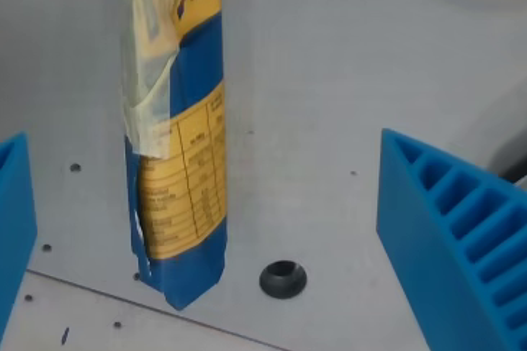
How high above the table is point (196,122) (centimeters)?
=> Relative to the table, the height of point (196,122) is 2.7 centimeters.
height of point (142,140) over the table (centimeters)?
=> Point (142,140) is 3.7 centimeters above the table.
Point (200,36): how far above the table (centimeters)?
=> Measured up from the table, point (200,36) is at 1.9 centimeters.
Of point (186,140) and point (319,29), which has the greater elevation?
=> Of point (186,140) and point (319,29), point (186,140) is higher.
